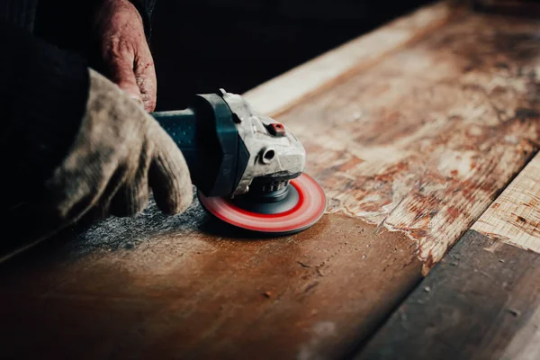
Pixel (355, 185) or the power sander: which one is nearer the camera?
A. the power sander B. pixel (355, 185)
A. the power sander
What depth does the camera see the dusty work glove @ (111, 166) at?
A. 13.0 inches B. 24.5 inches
B. 24.5 inches
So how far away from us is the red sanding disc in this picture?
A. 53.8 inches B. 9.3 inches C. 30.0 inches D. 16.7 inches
C. 30.0 inches
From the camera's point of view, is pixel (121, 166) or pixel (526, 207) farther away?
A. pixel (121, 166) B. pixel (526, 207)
B. pixel (526, 207)
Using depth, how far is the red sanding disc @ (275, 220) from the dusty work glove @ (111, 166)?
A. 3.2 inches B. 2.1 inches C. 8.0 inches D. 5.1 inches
C. 8.0 inches
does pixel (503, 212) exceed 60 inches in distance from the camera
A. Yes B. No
B. No
